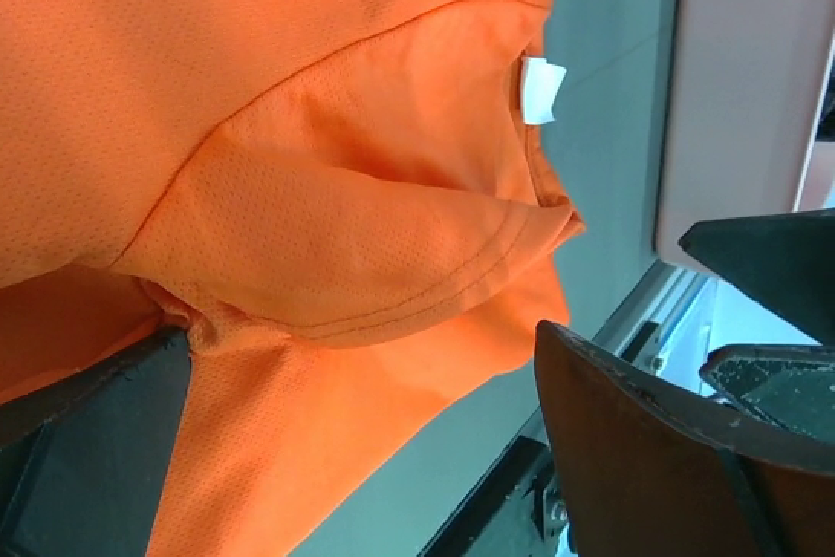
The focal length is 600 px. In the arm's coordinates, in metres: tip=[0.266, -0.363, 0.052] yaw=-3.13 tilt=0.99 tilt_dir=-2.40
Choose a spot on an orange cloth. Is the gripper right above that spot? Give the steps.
Orange cloth: pixel (242, 103)
Spot straight below the gripper: (325, 326)
Offset right in the picture ≈ -0.014 m
Offset up in the picture ≈ 0.057 m
Picture right, in the arm's axes = (cos(yaw), sin(yaw)) = (cos(-3.13), sin(-3.13)) = (-1.000, -0.012)
Picture up, in the arm's axes = (-sin(yaw), cos(yaw)) = (0.012, -1.000)
Move = offset right × picture right + offset up × picture up = -0.014 × (-1.000, -0.012) + 0.057 × (0.012, -1.000) = (0.015, -0.057) m
Goal = tip + move = (0.266, -0.363) + (0.015, -0.057) = (0.281, -0.420) m
Distance to move = √(0.015² + (-0.057)²) = 0.059 m
Lined up (within 0.02 m)? 0.059 ≥ 0.02, so no
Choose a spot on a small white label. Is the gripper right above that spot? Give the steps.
Small white label: pixel (540, 75)
Spot straight below the gripper: (325, 326)
Offset right in the picture ≈ 0.142 m
Offset up in the picture ≈ 0.064 m
Picture right, in the arm's axes = (cos(yaw), sin(yaw)) = (cos(-3.13), sin(-3.13)) = (-1.000, -0.012)
Picture up, in the arm's axes = (-sin(yaw), cos(yaw)) = (0.012, -1.000)
Move = offset right × picture right + offset up × picture up = 0.142 × (-1.000, -0.012) + 0.064 × (0.012, -1.000) = (-0.141, -0.066) m
Goal = tip + move = (0.266, -0.363) + (-0.141, -0.066) = (0.125, -0.429) m
Distance to move = √((-0.141)² + (-0.066)²) = 0.156 m
Lined up (within 0.02 m)? 0.156 ≥ 0.02, so no
